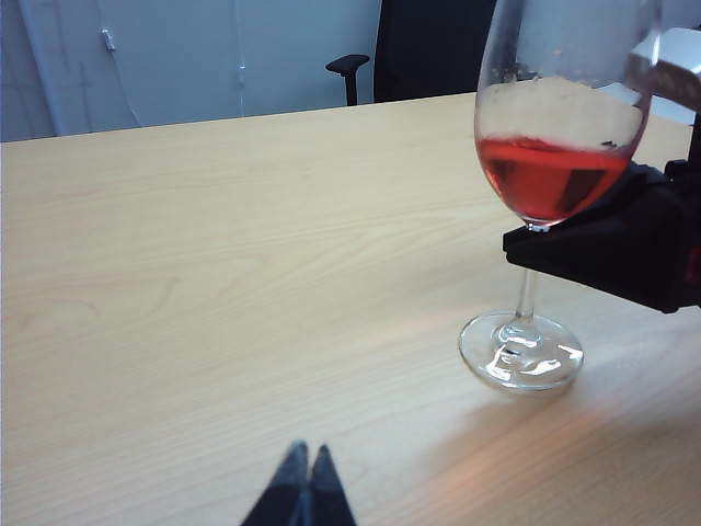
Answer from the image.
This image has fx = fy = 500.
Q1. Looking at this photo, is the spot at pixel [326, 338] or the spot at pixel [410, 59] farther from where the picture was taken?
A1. spot at pixel [410, 59]

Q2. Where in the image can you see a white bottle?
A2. No white bottle visible.

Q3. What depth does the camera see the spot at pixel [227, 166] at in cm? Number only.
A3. 55.8

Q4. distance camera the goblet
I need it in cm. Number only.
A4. 22.5

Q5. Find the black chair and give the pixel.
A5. [426, 48]

